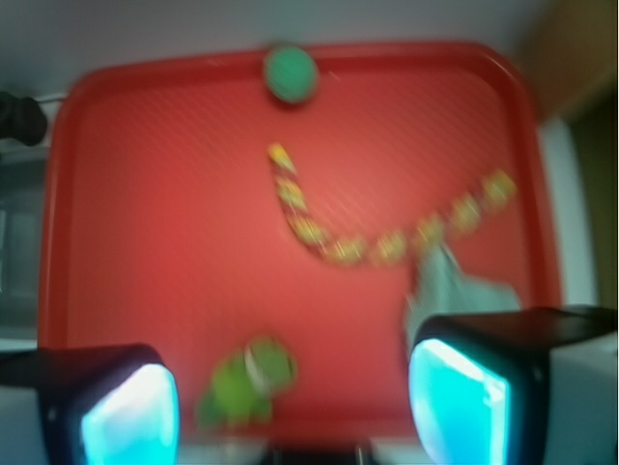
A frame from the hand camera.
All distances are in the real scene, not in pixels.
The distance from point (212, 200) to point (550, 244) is twenty-eight centimetres.
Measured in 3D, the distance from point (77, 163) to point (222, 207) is sixteen centimetres.
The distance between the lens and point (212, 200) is twenty-eight centimetres.
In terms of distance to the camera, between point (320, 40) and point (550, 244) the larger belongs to point (320, 40).
